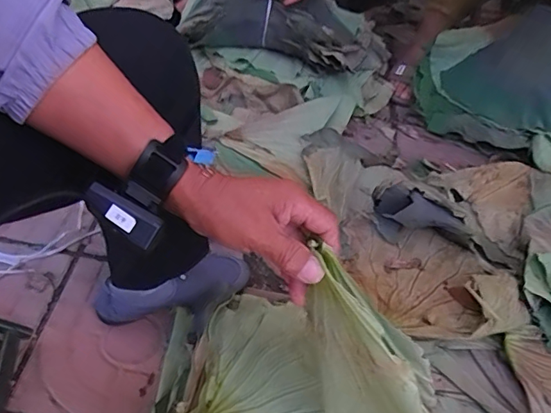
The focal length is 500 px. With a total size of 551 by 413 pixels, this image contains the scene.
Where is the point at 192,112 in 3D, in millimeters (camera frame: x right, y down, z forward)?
(-95, -106, 569)

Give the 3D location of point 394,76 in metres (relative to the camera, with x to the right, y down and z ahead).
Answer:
(0.341, -0.369, 1.466)

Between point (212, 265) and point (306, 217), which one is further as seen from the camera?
point (212, 265)

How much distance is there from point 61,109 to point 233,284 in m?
0.544

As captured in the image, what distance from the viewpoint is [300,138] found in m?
1.174

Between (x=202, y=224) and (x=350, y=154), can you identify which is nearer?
(x=202, y=224)

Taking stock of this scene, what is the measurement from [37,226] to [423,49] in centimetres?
110.3

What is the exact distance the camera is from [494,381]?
73.9 centimetres

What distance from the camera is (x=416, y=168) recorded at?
1.233 meters

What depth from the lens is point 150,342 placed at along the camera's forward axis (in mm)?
817

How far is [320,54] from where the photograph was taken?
4.324 feet

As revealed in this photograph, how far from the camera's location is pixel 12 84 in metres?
0.376

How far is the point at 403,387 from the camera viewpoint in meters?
0.408

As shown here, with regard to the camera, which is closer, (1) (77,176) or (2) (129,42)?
(1) (77,176)

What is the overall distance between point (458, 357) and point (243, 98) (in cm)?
83.6

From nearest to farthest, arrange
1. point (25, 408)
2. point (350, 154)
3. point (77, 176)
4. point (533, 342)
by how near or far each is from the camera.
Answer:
point (77, 176)
point (25, 408)
point (533, 342)
point (350, 154)

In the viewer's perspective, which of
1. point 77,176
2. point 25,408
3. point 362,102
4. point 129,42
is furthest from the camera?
point 362,102

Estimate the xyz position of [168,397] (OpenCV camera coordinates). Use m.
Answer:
(-0.165, 0.295, 0.739)

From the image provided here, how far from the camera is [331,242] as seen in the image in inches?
16.74

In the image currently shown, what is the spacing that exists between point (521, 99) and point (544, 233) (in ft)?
1.434

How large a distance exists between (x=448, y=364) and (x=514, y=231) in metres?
0.404

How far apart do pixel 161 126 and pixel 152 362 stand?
0.508 metres

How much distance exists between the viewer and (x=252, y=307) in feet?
2.687
